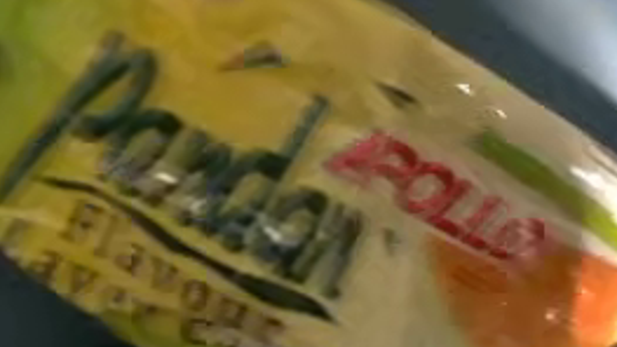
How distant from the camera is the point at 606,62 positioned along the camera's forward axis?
0.105 metres

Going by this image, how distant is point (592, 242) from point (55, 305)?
6.8 centimetres

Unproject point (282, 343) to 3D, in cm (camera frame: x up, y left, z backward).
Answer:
(-1.9, 0.3, -8.7)

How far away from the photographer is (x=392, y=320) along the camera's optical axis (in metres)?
0.089

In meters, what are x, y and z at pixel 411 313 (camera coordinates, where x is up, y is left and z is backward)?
(-0.016, -0.012, -0.090)

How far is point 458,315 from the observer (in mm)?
92

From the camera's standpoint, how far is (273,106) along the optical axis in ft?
0.272

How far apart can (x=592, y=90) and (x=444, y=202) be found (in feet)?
0.115

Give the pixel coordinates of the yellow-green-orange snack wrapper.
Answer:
[357,233]

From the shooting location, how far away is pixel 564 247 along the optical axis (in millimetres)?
93

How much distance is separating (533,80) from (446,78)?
0.029 metres

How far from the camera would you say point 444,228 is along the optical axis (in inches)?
3.51

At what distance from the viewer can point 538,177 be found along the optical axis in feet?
0.295

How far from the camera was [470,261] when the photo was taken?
9.1cm
